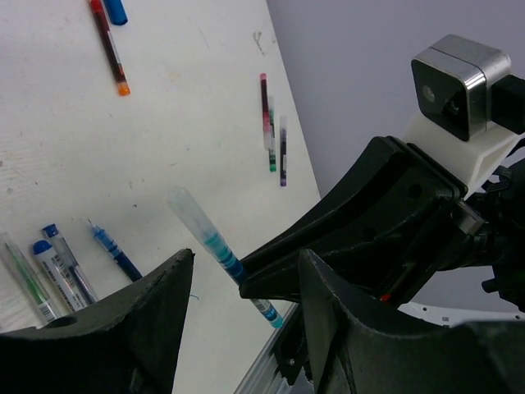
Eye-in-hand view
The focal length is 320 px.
Query: In which direction and by how much should the end effector translate sideways to align with the red pen at (109,45) in cm? No need to be exact.
Result: Left 14 centimetres.
Query: How far does the arm still need to advance before the fingertips are even with the red pen at (109,45) in cm? No need to be exact.
Result: 22 centimetres.
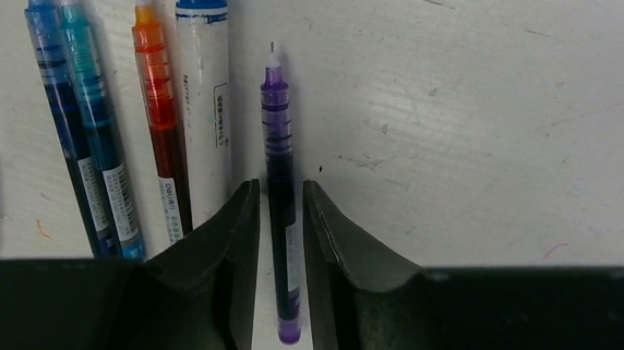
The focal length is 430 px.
Query: In which direction and by how much should the end effector translate sideways to align with the white pen in cm? No need to be exact.
Result: Left 2 centimetres.
